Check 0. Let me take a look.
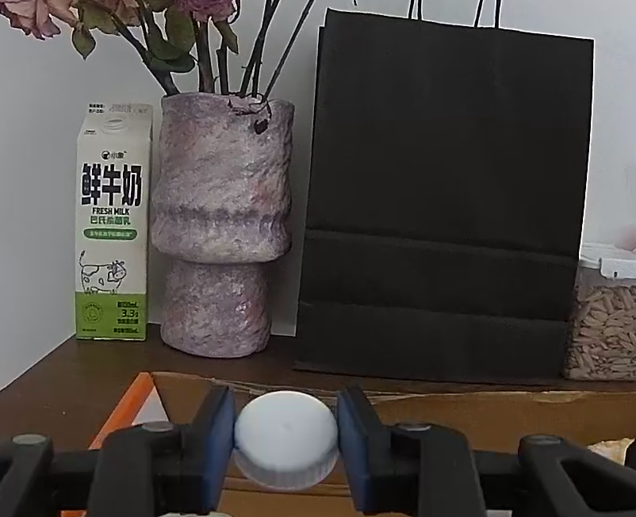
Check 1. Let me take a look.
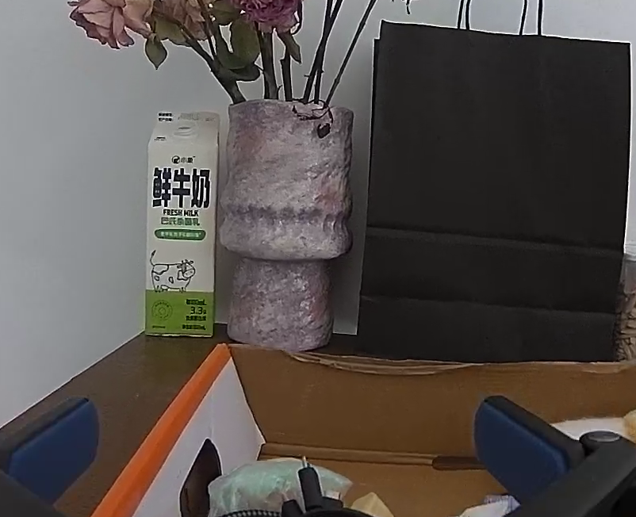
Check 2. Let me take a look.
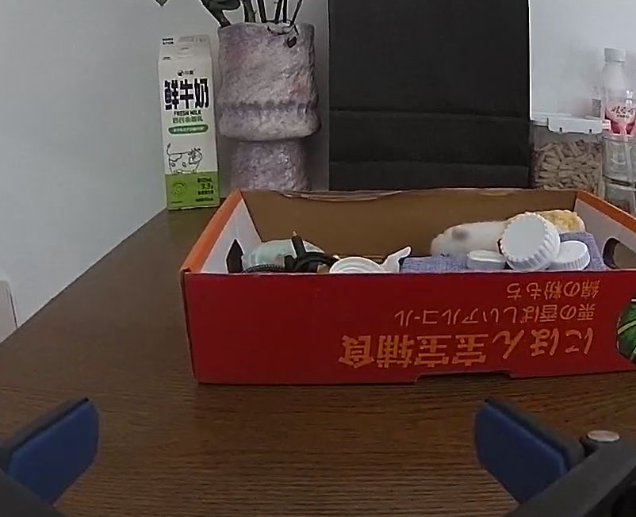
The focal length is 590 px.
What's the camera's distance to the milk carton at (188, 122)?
75.4 cm
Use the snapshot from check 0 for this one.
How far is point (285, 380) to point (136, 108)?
30.1 cm
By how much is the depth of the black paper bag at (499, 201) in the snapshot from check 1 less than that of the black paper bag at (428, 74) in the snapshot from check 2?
16.5 cm
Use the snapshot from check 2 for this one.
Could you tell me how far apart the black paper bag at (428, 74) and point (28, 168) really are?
64.8 cm
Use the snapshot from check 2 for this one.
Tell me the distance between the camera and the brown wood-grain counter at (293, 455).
28.2 cm
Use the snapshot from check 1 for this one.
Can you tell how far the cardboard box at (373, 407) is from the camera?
35.3 cm
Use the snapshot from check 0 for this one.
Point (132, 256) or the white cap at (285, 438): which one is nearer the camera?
the white cap at (285, 438)
